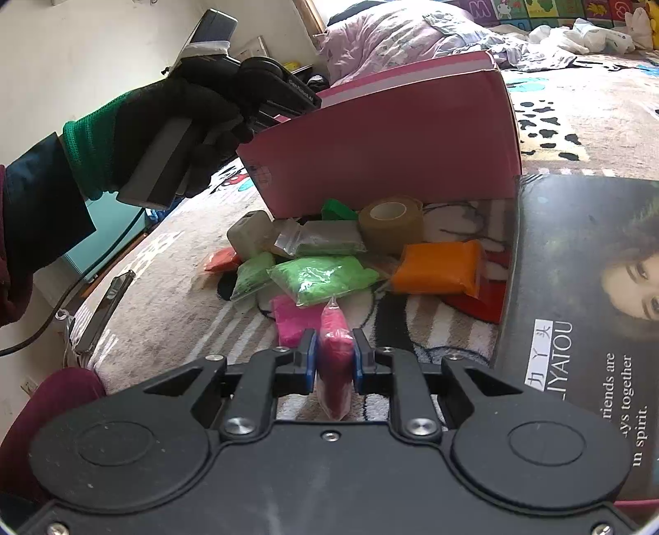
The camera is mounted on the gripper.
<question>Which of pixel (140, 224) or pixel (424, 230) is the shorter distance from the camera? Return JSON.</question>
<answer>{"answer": "pixel (424, 230)"}</answer>
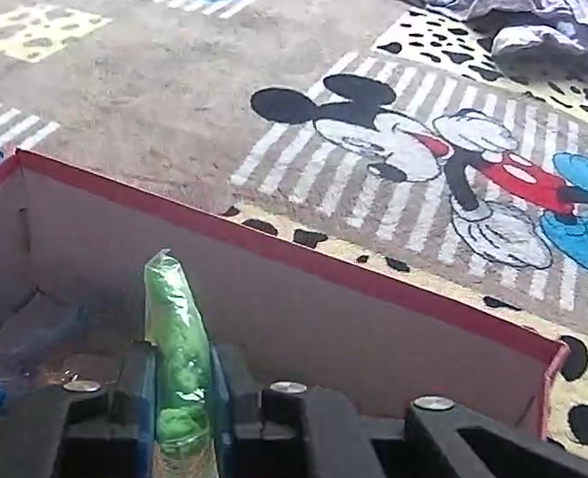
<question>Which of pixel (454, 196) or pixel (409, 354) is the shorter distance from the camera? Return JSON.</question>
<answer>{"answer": "pixel (409, 354)"}</answer>
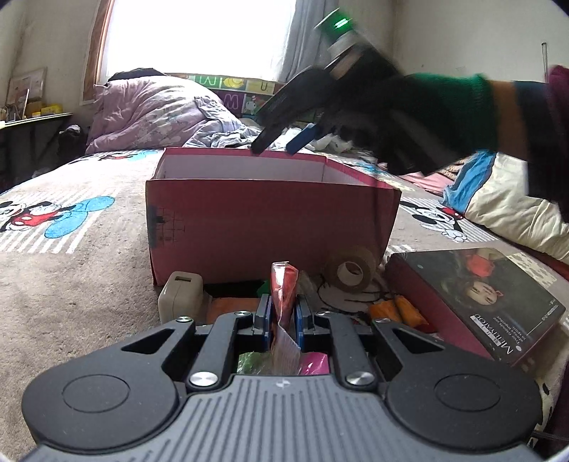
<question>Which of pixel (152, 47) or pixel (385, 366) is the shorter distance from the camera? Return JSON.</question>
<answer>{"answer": "pixel (385, 366)"}</answer>
